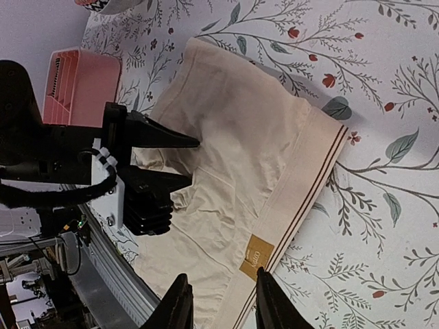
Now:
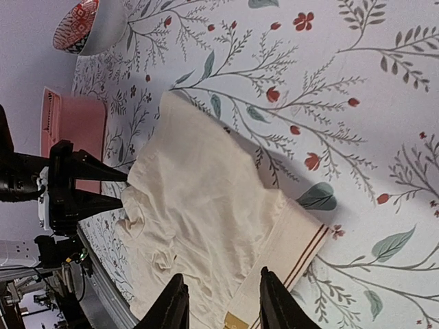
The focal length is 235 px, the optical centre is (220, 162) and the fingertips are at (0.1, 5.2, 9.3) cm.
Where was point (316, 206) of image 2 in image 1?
[334, 117]
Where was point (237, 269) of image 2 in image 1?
[263, 183]
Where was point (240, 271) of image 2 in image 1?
[266, 185]
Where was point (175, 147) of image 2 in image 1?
[200, 83]
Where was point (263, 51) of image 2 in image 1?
[284, 1]
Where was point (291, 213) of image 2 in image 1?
[316, 117]
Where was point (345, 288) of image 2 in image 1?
[365, 193]
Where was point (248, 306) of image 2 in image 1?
[275, 221]
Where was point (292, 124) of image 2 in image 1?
[310, 53]
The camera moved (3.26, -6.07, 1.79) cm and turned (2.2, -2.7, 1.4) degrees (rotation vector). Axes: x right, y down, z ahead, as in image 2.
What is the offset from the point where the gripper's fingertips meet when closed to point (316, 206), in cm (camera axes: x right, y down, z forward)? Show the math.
Match in image 1: (334, 117)
Lens distortion: too large to triangulate
Estimated depth ≈ 14.6 cm
Right of the camera ≈ 6.4 cm
Down from the camera ≈ 2.9 cm
Offset = (right, down, depth) − fingertips = (6.4, 2.9, 14.6) − (0.1, 5.2, 9.3) = (6.3, -2.3, 5.3) cm
Between the fingers? no
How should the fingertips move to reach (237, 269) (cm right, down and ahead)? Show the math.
Match in image 1: (263, 183)
Lens distortion: too large to triangulate
Estimated depth ≈ 17.4 cm
Right of the camera ≈ 1.4 cm
Down from the camera ≈ 8.5 cm
Offset = (right, down, depth) − fingertips = (1.4, 8.5, 17.4) − (0.1, 5.2, 9.3) = (1.3, 3.3, 8.1) cm
Between the fingers? no
